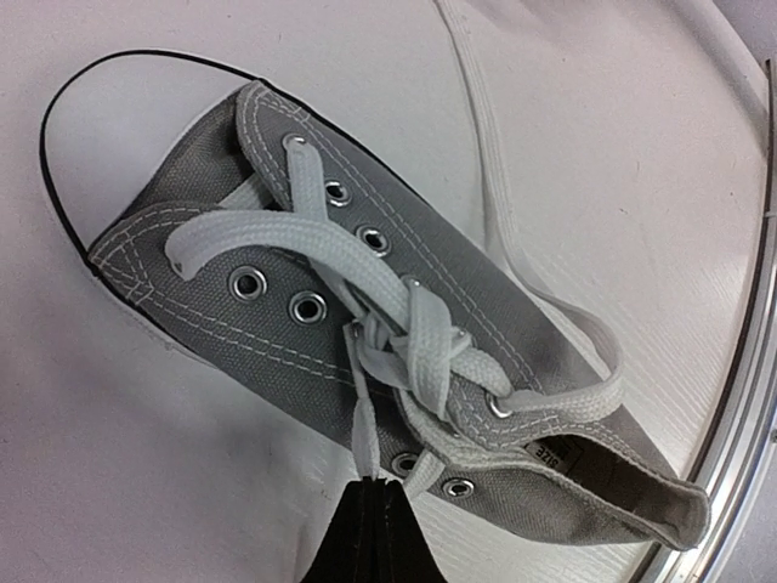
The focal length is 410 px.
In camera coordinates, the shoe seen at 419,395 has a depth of 8 centimeters.
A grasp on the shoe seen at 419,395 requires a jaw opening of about 7 centimeters.
